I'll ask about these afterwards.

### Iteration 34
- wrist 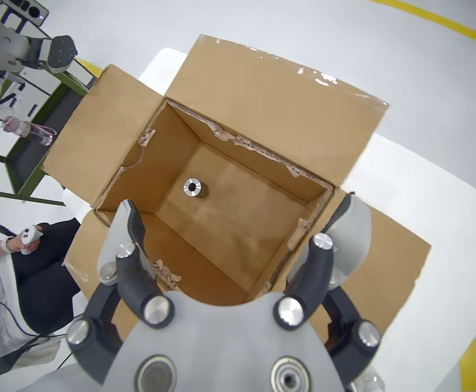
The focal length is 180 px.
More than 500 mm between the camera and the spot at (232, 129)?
no
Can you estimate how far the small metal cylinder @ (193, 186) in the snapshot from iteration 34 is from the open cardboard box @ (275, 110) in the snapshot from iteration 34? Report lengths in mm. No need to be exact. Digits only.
224
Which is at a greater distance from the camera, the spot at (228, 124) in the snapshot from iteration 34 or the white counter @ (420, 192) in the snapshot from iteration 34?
white counter @ (420, 192) in the snapshot from iteration 34

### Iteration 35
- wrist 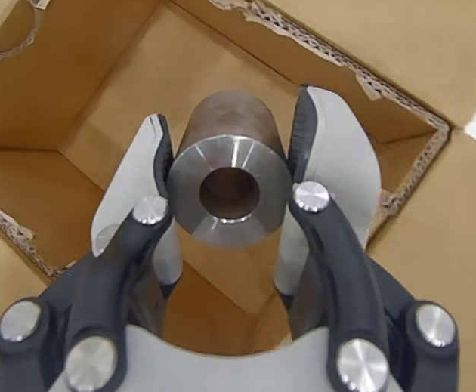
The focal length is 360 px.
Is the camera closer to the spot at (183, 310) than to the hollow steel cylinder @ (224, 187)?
no
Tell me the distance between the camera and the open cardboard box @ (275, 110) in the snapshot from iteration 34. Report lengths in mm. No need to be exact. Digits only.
236

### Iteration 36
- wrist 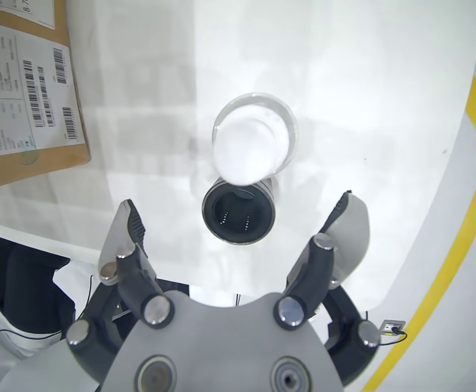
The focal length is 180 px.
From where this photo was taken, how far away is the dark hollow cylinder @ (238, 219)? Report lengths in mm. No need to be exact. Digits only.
130
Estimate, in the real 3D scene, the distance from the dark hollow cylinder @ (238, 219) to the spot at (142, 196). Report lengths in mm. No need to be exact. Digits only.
143
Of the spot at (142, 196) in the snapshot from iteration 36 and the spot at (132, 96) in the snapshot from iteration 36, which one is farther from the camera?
spot at (142, 196) in the snapshot from iteration 36
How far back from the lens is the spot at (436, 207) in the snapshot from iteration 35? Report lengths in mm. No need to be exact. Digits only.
205
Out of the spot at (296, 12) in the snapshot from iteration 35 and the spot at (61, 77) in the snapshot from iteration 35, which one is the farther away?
spot at (61, 77) in the snapshot from iteration 35
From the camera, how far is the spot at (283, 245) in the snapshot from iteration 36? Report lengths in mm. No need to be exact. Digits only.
203
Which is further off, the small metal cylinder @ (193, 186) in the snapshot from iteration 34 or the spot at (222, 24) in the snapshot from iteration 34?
spot at (222, 24) in the snapshot from iteration 34
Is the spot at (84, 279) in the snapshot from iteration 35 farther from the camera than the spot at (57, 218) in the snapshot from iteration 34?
no
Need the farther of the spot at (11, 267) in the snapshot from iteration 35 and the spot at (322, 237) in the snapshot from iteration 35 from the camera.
spot at (11, 267) in the snapshot from iteration 35
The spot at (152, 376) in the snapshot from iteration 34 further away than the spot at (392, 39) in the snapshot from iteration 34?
no
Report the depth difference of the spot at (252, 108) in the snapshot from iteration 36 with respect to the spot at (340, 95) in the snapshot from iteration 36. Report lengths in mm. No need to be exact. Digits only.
-86
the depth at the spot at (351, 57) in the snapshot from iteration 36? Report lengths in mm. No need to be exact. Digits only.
132
